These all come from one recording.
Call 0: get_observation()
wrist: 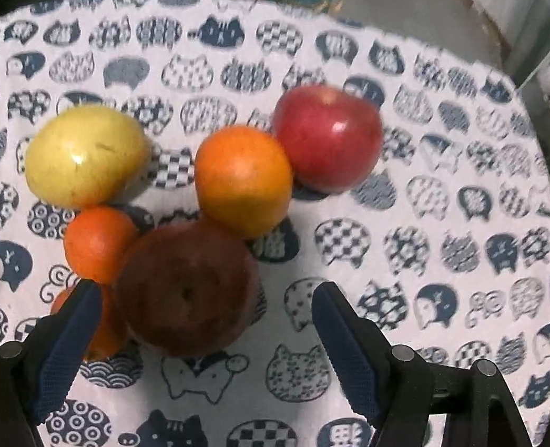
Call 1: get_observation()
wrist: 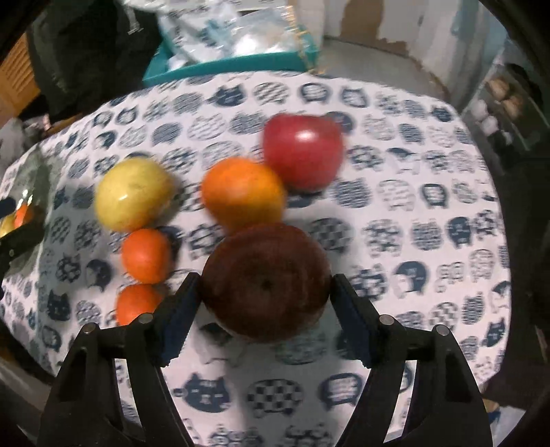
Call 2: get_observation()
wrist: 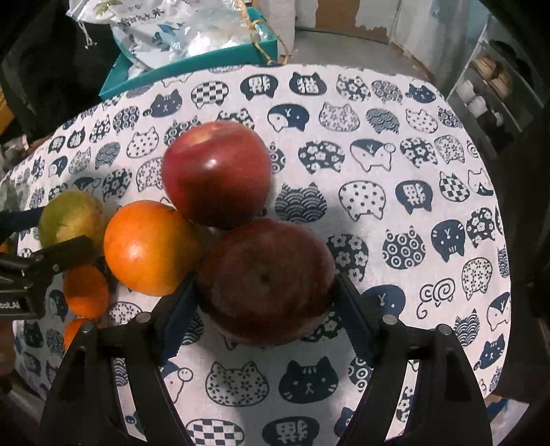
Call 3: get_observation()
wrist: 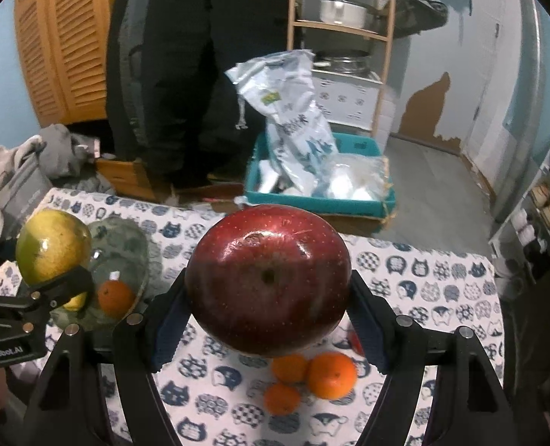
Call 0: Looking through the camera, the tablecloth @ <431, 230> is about 238 mm away.
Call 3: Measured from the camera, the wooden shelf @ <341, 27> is 473 mm away.
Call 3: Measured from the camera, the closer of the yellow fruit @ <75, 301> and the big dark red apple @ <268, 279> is the big dark red apple.
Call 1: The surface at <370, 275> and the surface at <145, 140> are 285 mm apart.
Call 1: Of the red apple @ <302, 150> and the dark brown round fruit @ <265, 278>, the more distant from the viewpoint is the red apple.
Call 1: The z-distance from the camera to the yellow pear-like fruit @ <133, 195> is 137 mm.
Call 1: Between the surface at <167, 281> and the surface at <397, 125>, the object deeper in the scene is the surface at <397, 125>.
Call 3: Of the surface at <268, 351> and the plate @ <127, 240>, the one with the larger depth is the plate @ <127, 240>.
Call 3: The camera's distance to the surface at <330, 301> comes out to 92 mm.
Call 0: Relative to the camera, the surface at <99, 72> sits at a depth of 220 mm.
